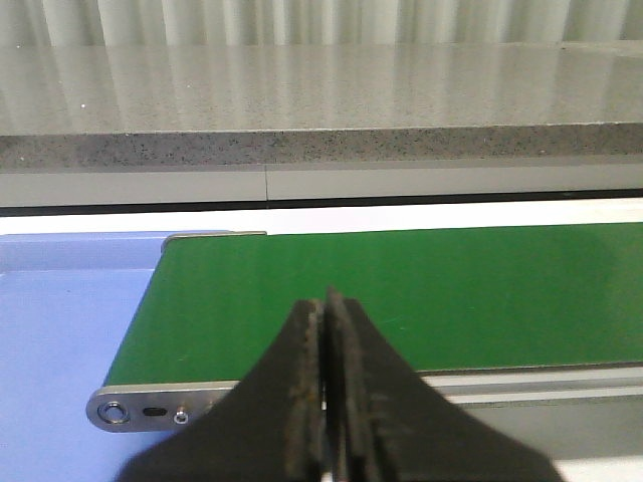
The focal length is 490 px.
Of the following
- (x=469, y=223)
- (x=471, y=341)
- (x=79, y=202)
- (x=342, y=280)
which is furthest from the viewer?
(x=79, y=202)

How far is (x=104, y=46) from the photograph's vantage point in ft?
3.331

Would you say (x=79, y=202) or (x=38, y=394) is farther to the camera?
(x=79, y=202)

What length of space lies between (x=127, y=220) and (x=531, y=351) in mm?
452

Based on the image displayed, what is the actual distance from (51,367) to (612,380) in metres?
0.359

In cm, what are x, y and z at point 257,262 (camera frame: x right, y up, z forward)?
(-4.6, -3.1, 35.1)

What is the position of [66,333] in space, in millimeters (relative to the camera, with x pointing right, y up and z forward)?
(-198, -89, 386)

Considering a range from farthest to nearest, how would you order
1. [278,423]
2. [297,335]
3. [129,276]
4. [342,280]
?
1. [129,276]
2. [342,280]
3. [297,335]
4. [278,423]

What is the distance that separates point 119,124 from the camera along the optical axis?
0.560 meters

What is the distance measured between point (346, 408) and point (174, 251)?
305mm

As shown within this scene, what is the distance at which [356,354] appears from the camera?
85mm

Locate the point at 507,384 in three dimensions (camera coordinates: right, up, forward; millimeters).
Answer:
(96, -86, 258)

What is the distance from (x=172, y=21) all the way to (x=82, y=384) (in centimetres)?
84.3

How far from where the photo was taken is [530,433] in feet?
0.934

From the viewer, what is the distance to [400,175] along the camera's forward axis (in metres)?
0.584

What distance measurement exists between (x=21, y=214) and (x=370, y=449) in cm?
62.7

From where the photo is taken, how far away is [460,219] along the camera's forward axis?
55.2cm

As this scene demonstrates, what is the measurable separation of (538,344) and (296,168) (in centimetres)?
35.2

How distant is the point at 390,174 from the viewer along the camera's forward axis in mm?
582

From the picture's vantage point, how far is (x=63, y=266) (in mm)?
461

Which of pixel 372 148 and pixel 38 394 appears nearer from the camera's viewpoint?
pixel 38 394

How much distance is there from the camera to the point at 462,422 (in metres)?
0.064
